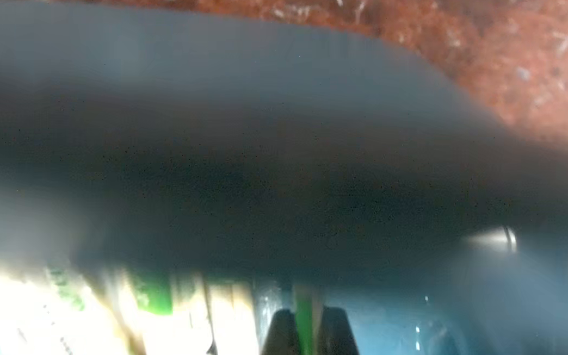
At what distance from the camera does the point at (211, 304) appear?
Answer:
10 cm
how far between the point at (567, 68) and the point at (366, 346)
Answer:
8 cm
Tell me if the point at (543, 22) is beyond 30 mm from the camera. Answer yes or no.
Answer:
yes
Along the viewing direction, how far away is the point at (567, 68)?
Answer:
7 cm
